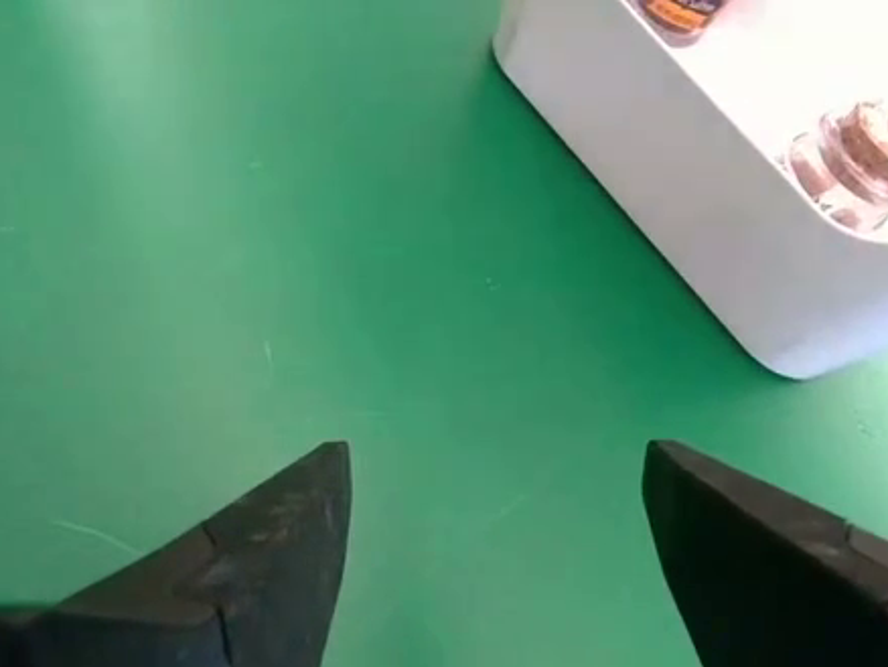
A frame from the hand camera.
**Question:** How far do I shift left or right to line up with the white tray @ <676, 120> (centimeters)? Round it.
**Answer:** right 6 centimeters

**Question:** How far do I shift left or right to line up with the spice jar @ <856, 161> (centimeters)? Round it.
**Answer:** right 12 centimeters

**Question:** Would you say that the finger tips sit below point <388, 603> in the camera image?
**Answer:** no

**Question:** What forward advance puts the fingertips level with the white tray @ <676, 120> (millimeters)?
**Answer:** 118 millimeters

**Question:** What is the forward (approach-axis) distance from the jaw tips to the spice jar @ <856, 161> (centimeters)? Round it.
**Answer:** 11 centimeters

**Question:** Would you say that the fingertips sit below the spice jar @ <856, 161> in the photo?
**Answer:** yes

